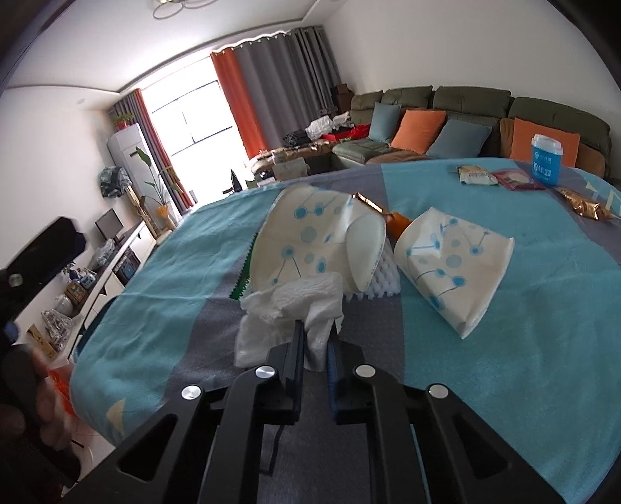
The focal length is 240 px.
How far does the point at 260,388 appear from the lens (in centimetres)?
6.9

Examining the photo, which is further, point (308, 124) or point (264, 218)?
point (308, 124)

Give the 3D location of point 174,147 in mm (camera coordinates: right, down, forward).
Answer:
(-2268, -1997, 3079)

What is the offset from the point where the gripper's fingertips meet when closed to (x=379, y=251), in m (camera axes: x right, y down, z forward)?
(0.041, -0.048, 0.017)

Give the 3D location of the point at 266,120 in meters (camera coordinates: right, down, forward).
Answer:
(-0.716, -2.306, 3.134)

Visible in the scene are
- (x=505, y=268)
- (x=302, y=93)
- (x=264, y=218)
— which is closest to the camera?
(x=505, y=268)

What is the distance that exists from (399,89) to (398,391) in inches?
102.82

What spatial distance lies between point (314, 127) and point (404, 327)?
3147mm

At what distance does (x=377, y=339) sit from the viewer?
14.0 cm

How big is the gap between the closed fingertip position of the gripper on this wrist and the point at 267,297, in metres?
0.034

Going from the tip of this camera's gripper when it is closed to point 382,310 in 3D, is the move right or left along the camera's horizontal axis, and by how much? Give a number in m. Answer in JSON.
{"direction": "right", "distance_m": 0.046}

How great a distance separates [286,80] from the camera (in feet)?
9.268

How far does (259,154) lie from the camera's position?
332.4 centimetres

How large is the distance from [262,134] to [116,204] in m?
2.410

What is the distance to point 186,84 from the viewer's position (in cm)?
252.7

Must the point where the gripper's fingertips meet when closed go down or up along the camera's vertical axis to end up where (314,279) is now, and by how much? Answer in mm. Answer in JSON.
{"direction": "up", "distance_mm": 31}

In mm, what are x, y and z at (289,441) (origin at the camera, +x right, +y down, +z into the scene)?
(-12, 91, 101)

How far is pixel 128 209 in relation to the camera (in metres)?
2.557

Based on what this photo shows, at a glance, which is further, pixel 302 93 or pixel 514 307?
pixel 302 93

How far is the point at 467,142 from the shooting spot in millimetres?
1092

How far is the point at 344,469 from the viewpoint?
83 millimetres

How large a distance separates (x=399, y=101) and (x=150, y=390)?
2.494 m

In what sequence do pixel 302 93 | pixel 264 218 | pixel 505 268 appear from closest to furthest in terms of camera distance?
pixel 505 268
pixel 264 218
pixel 302 93

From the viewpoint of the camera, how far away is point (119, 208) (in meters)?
2.363

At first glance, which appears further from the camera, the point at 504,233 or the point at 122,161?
the point at 122,161

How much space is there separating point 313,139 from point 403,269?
3039mm

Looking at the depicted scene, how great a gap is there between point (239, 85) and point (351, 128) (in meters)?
1.910
